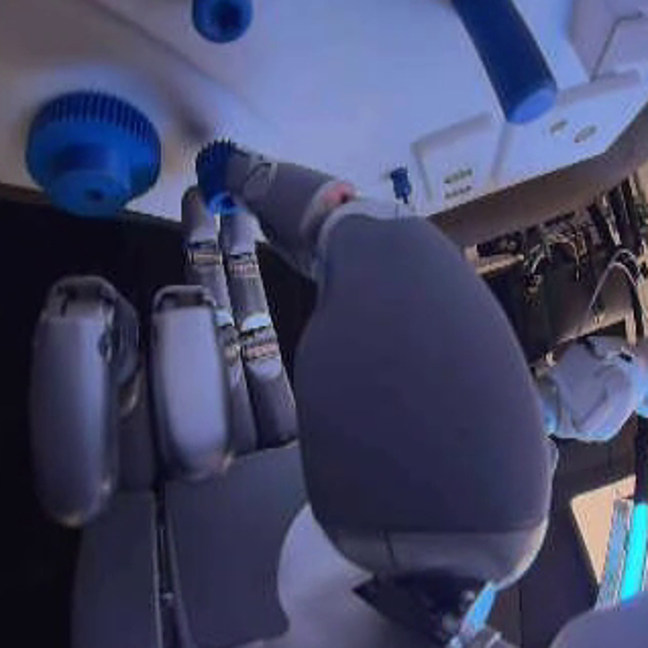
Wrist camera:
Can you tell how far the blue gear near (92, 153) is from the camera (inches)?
I'd say 2.8in.

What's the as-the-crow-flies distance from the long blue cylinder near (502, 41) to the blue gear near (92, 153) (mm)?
About 136mm apart.

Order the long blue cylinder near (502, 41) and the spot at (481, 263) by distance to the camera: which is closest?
The long blue cylinder near (502, 41) is closer to the camera.

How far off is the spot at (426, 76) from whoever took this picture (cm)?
Roughly 9.3cm from the viewpoint.

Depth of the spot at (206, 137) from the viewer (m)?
Maybe 0.107m.

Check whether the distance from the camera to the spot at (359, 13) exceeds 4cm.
yes

